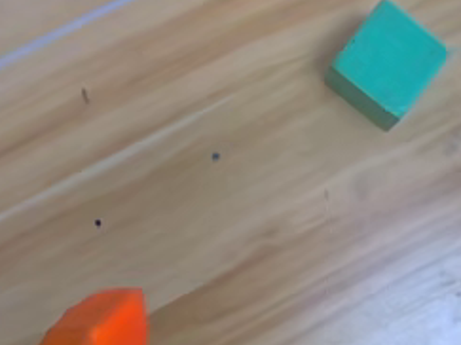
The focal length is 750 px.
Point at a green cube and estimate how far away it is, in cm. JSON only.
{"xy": [386, 61], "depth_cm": 33.6}
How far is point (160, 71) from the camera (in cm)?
37.0
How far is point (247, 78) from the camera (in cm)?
37.3
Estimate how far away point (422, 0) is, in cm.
37.6
